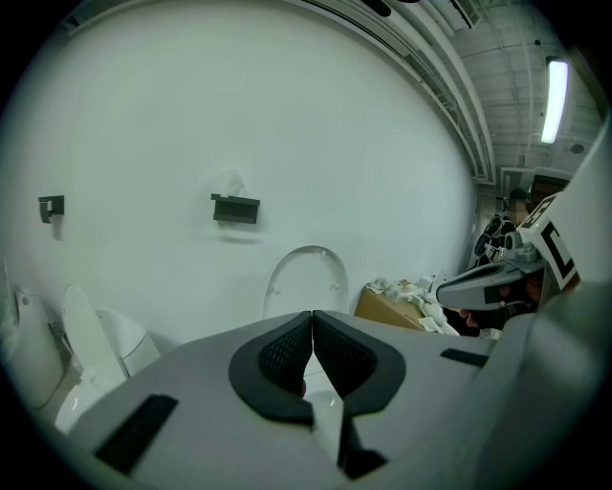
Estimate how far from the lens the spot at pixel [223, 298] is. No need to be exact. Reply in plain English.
The depth of the spot at pixel [223, 298] is 58 cm.

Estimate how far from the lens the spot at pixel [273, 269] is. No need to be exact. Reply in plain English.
The depth of the spot at pixel [273, 269] is 45 cm.

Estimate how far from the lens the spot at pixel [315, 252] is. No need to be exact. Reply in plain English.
The depth of the spot at pixel [315, 252] is 54 cm.

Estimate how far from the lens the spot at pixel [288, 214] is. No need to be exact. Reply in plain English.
The depth of the spot at pixel [288, 214] is 61 cm.

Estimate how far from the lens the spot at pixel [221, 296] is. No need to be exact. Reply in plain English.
The depth of the spot at pixel [221, 296] is 58 cm.

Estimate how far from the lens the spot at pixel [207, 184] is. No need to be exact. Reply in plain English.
The depth of the spot at pixel [207, 184] is 45 cm.

